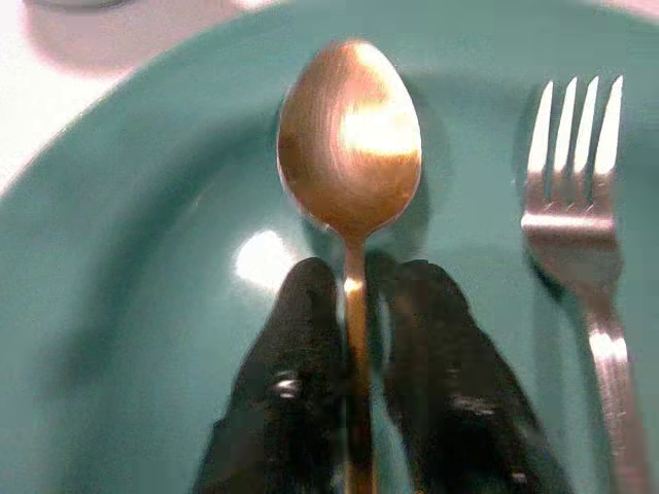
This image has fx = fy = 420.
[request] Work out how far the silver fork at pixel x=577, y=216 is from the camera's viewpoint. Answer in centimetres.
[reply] 10.0 centimetres from the camera.
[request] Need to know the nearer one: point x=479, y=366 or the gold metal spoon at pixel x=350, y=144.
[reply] Point x=479, y=366.
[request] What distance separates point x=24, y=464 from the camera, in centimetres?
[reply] Roughly 8.6 centimetres.
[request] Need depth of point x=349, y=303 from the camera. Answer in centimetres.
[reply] Roughly 9.2 centimetres.
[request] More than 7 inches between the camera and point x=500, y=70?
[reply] No
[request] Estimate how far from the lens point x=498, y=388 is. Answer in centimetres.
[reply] I'd say 6.2 centimetres.
